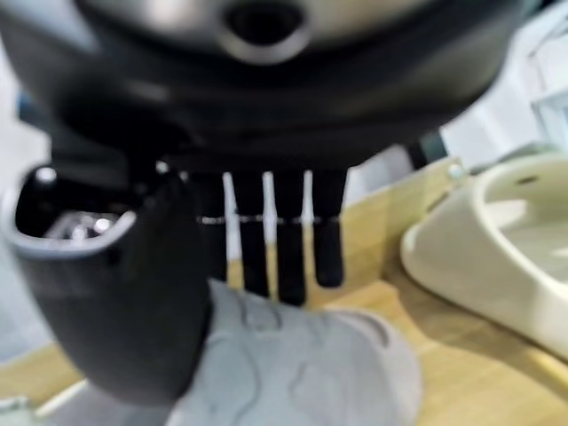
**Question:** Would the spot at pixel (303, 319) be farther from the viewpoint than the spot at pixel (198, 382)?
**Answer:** Yes

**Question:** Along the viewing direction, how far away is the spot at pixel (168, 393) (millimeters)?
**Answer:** 70 mm

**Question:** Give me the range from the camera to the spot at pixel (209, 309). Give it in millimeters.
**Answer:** 88 mm

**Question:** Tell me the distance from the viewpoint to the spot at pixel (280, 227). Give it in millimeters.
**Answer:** 125 mm

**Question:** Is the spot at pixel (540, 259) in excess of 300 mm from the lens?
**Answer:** No

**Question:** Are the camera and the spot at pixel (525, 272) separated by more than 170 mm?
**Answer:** No

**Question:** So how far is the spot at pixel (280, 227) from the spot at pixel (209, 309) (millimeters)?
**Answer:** 50 mm

